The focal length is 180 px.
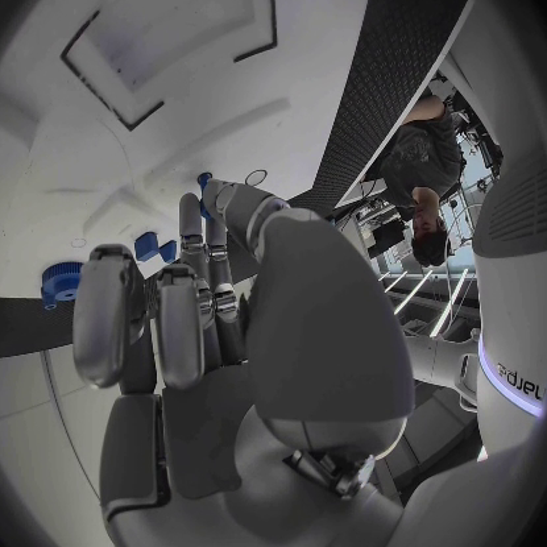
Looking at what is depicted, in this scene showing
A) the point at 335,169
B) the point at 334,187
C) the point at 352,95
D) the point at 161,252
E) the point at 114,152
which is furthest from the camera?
the point at 334,187

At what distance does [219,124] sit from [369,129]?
193 mm

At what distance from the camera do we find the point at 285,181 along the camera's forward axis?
20.0cm

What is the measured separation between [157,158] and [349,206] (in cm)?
64.2

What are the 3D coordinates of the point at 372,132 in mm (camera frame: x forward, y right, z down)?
(186, 134, -145)

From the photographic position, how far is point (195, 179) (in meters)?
0.120

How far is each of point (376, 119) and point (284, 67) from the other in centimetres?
15.5

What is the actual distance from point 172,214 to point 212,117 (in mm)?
88

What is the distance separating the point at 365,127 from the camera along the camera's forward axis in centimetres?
17.1

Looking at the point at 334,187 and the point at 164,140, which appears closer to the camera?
the point at 164,140

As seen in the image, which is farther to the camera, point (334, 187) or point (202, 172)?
point (334, 187)

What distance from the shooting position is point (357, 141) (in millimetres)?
196

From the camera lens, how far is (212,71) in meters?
0.059

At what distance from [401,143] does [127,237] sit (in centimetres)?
108.2

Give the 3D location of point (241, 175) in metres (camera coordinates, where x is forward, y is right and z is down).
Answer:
(0.147, -0.027, -0.070)

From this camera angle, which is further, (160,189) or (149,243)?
(149,243)

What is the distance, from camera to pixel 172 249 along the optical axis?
183 mm

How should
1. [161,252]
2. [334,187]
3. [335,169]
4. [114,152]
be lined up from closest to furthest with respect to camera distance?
1. [114,152]
2. [161,252]
3. [335,169]
4. [334,187]

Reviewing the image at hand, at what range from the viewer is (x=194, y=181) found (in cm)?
12.0

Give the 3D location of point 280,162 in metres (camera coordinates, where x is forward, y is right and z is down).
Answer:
(0.161, 0.008, -0.086)

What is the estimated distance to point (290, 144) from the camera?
143mm

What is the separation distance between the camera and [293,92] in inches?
3.69

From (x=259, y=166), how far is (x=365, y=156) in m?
0.208
